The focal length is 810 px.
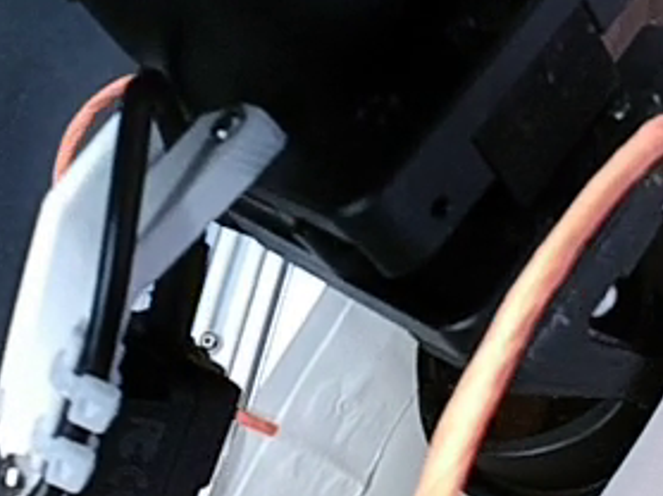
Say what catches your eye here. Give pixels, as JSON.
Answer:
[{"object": "white cable clip", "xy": [91, 404]}]

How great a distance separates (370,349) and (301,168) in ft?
0.53

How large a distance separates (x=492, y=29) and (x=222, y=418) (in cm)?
7.4

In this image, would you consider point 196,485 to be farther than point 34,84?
No

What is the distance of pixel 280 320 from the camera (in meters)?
0.44

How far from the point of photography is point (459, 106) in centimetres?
9.6

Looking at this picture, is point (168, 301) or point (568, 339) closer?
point (568, 339)

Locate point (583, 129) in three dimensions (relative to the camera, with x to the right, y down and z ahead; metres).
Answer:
(0.035, -0.016, 0.109)

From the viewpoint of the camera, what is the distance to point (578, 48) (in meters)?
0.10

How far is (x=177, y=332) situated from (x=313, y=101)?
1.80 inches

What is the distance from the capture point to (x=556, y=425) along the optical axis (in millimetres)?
169

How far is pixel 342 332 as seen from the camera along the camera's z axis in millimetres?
259

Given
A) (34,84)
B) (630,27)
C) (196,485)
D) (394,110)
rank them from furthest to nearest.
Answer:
(34,84) → (630,27) → (196,485) → (394,110)

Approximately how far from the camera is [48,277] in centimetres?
11.2

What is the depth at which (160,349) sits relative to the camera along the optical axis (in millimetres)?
129

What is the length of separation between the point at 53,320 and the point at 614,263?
0.08 m

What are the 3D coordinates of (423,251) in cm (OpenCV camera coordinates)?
(1.1, 0.0, 9.8)

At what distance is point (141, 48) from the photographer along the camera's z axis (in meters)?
0.12
